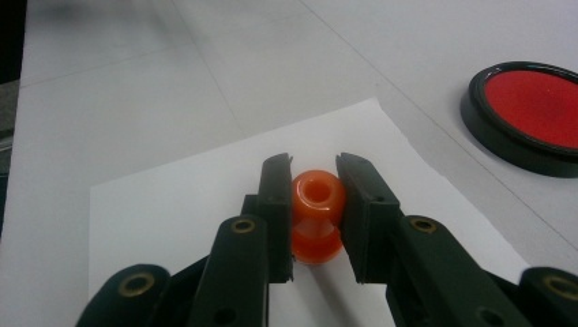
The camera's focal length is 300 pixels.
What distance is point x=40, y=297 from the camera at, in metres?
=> 0.106 metres
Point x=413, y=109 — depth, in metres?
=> 0.159 metres
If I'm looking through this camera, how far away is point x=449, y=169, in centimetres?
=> 13.6 centimetres
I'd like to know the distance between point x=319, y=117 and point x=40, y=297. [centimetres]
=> 13.8 centimetres
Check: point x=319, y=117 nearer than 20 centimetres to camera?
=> yes
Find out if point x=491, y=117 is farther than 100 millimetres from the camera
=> yes
